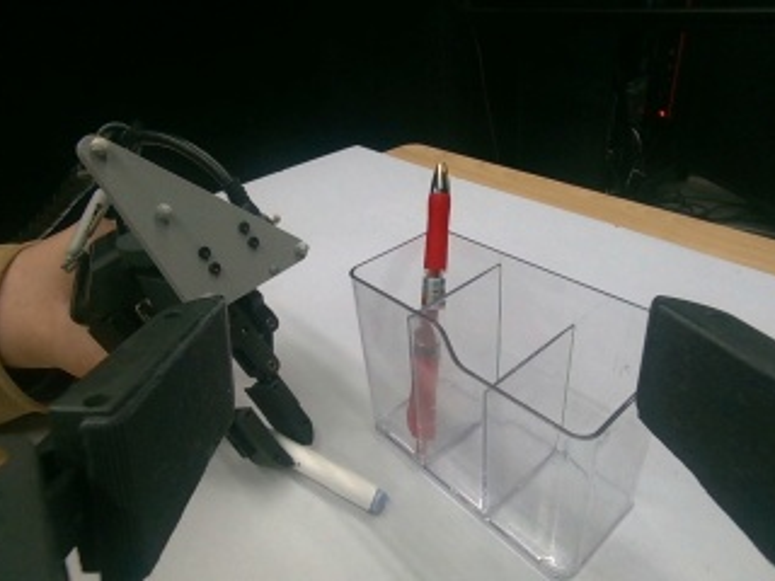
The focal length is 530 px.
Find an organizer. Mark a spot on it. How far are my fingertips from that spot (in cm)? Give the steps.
Where the fingertips would meet: at (421, 321), depth ≈ 11.2 cm
Organizer: at (560, 432), depth ≈ 17.4 cm
Ahead = object depth − fingertip depth = 17.4 − 11.2 = 6.2 cm
Right of the fingertips ≈ 5.1 cm
Down from the fingertips ≈ 4.0 cm
Straight-line distance = √(ahead² + right² + down²) = √(6.2² + 5.1² + 4.0²) = 9.0 cm
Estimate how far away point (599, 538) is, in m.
0.219
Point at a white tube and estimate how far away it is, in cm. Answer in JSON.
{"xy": [333, 475], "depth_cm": 25.8}
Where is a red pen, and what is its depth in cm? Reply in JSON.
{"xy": [420, 415], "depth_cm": 24.5}
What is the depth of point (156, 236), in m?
0.187
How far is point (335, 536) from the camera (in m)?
0.242
